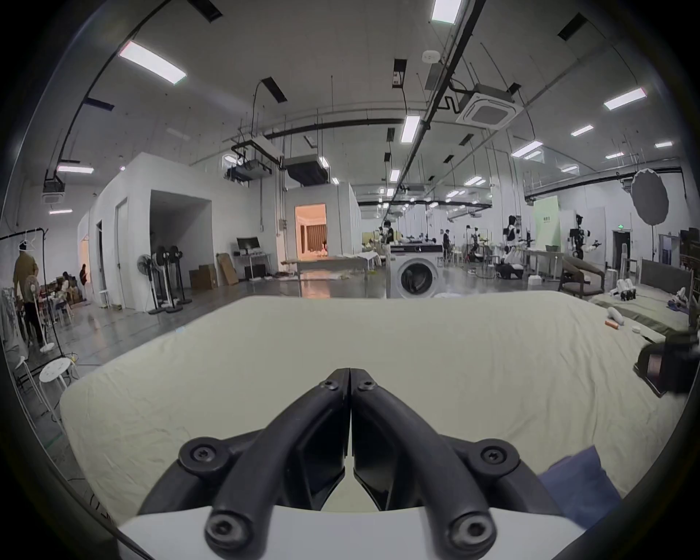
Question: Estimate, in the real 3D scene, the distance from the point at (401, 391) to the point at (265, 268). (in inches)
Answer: 251.0in

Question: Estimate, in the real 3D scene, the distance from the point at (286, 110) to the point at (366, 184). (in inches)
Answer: 196.4in

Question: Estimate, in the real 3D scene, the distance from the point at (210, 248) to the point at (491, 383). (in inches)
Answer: 233.5in

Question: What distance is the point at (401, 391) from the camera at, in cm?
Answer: 35.9cm

